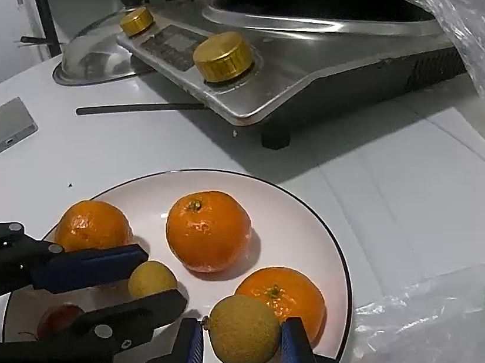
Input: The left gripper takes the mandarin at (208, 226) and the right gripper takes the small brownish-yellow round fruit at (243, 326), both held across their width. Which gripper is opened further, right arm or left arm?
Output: left arm
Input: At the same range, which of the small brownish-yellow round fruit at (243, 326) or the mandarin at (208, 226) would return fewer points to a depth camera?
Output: the small brownish-yellow round fruit
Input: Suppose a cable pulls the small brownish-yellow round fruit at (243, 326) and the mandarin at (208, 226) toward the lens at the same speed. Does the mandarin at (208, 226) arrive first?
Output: no
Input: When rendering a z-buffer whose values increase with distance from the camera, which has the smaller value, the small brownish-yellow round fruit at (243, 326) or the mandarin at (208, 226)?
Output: the small brownish-yellow round fruit
